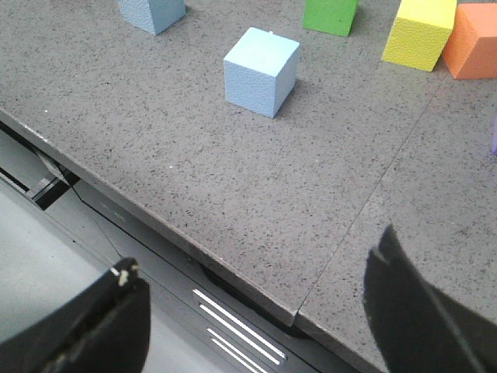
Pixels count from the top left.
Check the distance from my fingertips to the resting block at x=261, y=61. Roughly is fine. 0.30 metres
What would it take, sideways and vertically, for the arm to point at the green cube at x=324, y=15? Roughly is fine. right: 0.09 metres / up: 0.09 metres
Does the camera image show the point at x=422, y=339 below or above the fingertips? below
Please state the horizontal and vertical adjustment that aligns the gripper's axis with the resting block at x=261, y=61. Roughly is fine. right: 0.01 metres / up: 0.04 metres
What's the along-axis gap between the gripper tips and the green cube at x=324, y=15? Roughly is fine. 0.43 metres
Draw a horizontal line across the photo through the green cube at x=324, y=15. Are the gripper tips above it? no
